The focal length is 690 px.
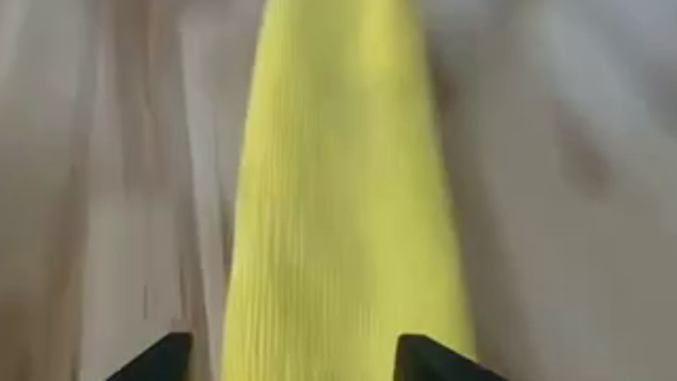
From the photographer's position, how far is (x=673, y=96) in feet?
1.181

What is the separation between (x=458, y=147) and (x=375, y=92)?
4.4 centimetres

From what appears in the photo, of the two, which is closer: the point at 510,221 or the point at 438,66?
the point at 510,221

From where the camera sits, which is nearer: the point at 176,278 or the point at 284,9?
the point at 176,278

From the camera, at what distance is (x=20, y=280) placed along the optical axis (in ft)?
0.793

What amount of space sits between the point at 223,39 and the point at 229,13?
28mm

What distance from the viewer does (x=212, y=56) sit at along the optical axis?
35.9 cm

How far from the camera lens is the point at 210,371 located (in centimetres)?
22.2

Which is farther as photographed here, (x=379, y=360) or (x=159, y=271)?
(x=159, y=271)

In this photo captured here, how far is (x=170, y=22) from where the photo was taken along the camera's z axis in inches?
14.99

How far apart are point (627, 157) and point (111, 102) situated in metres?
0.237

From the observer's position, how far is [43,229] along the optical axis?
0.261 meters

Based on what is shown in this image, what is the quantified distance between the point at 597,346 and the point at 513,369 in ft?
0.107

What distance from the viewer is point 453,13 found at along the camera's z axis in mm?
406

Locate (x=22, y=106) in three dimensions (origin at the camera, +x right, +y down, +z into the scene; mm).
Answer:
(-153, -41, 317)

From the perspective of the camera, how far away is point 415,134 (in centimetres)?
29.8

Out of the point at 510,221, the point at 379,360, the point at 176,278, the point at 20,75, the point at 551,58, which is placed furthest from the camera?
the point at 551,58

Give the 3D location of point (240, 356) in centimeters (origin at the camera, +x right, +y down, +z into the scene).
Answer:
(-3.2, 5.3, 21.2)

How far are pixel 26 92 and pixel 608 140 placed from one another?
27.6cm

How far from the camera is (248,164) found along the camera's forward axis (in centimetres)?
27.8

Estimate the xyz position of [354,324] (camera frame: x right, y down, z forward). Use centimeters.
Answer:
(0.4, 4.4, 22.4)

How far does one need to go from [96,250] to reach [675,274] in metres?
0.221

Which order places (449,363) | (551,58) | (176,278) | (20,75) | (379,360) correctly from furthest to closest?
(551,58)
(20,75)
(176,278)
(379,360)
(449,363)
